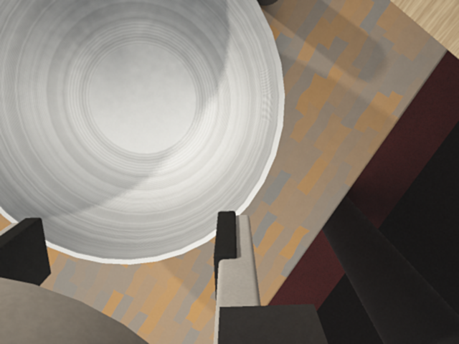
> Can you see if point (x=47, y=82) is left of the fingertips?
yes
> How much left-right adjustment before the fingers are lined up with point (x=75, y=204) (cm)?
7.4 cm left
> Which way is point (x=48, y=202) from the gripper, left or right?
left
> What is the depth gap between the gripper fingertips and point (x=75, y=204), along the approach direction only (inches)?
approximately 4.9 in
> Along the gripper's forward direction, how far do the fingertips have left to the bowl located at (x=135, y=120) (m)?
approximately 0.158 m
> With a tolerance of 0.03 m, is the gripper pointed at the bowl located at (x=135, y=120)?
no
